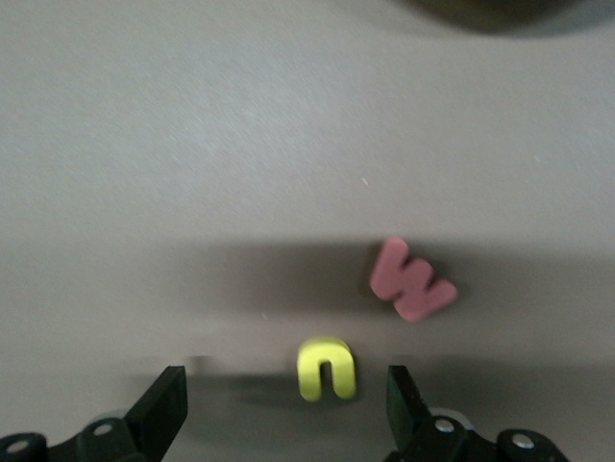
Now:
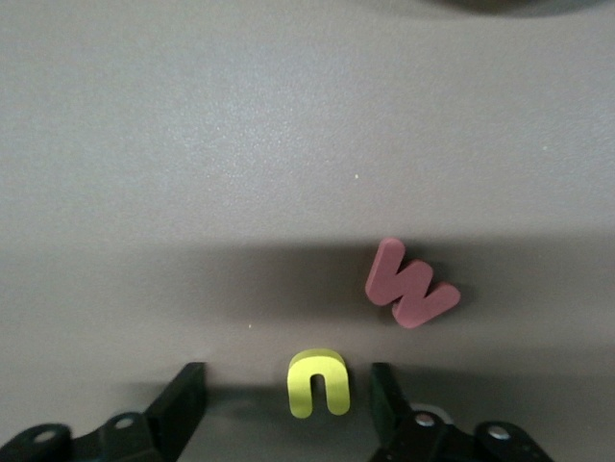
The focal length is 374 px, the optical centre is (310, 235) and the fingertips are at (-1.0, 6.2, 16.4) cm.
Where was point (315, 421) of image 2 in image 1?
[323, 403]
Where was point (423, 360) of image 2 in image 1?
[423, 350]
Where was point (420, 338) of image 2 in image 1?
[420, 329]
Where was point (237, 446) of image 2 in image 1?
[248, 425]
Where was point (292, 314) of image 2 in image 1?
[303, 305]
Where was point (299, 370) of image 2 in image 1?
[308, 357]
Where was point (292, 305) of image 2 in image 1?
[303, 298]
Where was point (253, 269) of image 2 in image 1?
[268, 264]
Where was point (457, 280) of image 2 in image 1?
[455, 278]
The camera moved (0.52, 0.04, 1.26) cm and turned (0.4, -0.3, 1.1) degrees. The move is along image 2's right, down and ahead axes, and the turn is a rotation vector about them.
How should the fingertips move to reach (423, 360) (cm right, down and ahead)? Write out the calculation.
In image 1: (423, 350)
Lens distortion: small
Corrected for the turn = (423, 350) rotated by (-0.4, 0.3, -1.1) degrees = (428, 351)
Parallax in y = 351 - 360 = -9 px, too small to triangulate
Depth ≈ 14.8 cm
Right of the camera = (x - centre x) · depth / focal length = (423 - 310) · 14.8 / 374 = 4.5 cm
Down from the camera = (y - centre y) · depth / focal length = (360 - 235) · 14.8 / 374 = 4.9 cm
From the fingertips = (right, down, depth) - fingertips = (4.5, 4.9, 14.8) - (-1.0, 6.2, 16.4) = (5.5, -1.3, -1.6) cm
If I closed now, would that point be between the fingertips? no
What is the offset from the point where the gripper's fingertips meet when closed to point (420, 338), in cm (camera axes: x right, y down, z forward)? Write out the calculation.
In image 1: (420, 329)
Lens distortion: small
Corrected for the turn = (420, 329) rotated by (-0.4, 0.3, -1.1) degrees = (424, 330)
Parallax in y = 330 - 338 = -8 px, too small to triangulate
Depth ≈ 14.7 cm
Right of the camera = (x - centre x) · depth / focal length = (420 - 310) · 14.7 / 374 = 4.3 cm
Down from the camera = (y - centre y) · depth / focal length = (338 - 235) · 14.7 / 374 = 4.0 cm
From the fingertips = (right, down, depth) - fingertips = (4.3, 4.0, 14.7) - (-1.0, 6.2, 16.4) = (5.3, -2.2, -1.7) cm
If I closed now, would that point be between the fingertips? no
